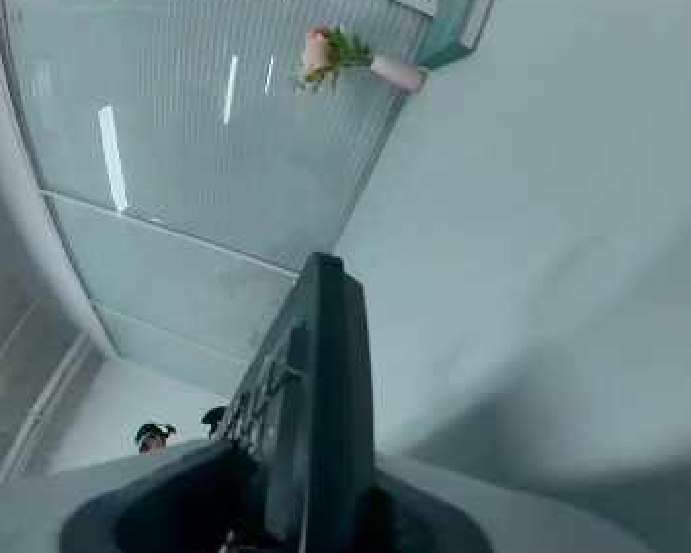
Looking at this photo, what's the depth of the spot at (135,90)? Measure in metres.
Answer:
I'd estimate 0.792 m.
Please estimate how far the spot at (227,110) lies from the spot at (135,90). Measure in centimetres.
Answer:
They're about 36.9 cm apart.
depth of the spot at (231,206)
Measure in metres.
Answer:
1.149 m.
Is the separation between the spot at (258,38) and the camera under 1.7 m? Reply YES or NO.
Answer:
YES
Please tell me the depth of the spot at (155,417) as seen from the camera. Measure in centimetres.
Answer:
Roughly 251.2 cm from the viewpoint.
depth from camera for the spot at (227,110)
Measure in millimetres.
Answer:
It's roughly 865 mm from the lens.
